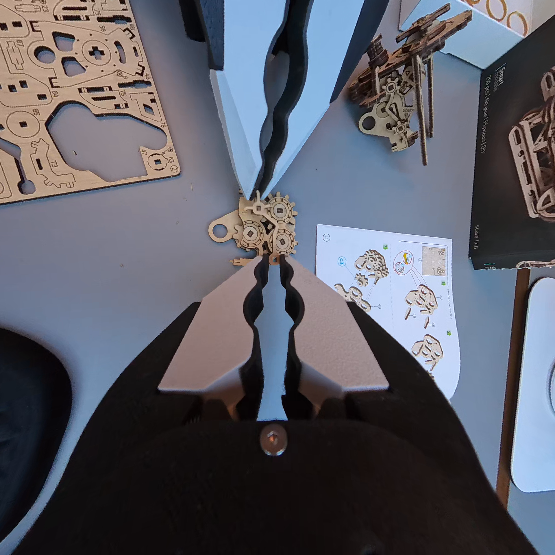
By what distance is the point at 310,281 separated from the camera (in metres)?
0.108

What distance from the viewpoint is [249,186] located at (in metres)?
0.141

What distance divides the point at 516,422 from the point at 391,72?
343 mm

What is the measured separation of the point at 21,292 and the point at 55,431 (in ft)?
0.271

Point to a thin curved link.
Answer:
[274, 259]

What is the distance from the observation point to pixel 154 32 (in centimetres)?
15.5

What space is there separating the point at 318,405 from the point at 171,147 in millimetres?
173

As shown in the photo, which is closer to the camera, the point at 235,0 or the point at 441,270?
the point at 235,0

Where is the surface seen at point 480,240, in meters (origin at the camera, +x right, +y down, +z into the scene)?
(0.191, -0.035, 0.219)

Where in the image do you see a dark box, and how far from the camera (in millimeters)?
[516, 150], 198 millimeters

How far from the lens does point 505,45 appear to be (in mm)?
209

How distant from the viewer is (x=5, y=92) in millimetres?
132

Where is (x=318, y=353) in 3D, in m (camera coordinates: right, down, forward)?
(0.013, 0.024, 0.074)

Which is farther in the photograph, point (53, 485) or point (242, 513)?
point (53, 485)

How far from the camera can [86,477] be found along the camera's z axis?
0.048 metres

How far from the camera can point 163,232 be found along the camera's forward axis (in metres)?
0.156

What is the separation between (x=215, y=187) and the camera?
0.543ft

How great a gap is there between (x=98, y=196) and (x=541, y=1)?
1.531 feet

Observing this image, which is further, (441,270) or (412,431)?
(441,270)
